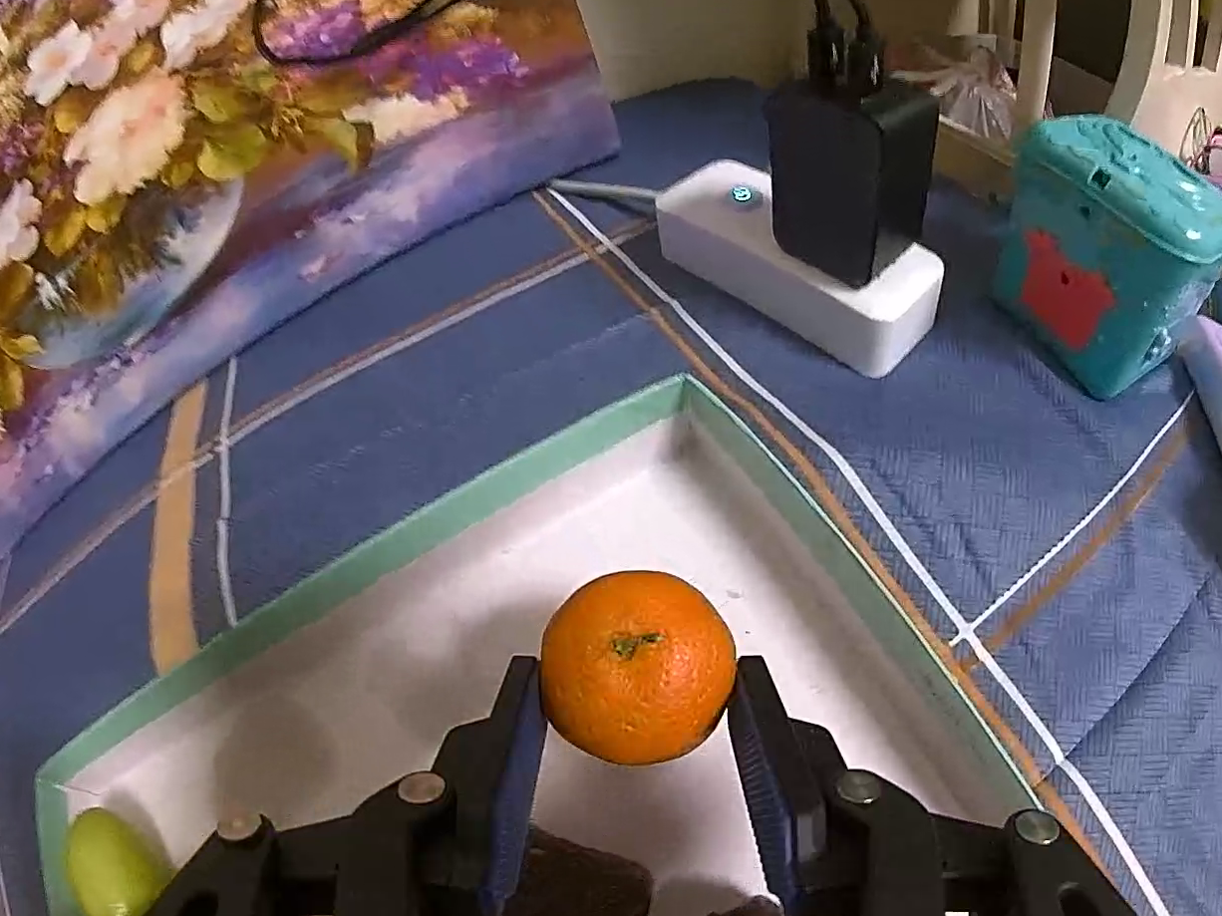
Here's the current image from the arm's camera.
Query: Let me know the depth of the teal box.
A) 5 in B) 9 in C) 2 in D) 3 in
Result: A) 5 in
Query: Is the orange more than 3 in wide, edge to edge?
A) No B) Yes
Result: A) No
Query: closer to camera: the white tray or the power strip?
A) the power strip B) the white tray
Result: B) the white tray
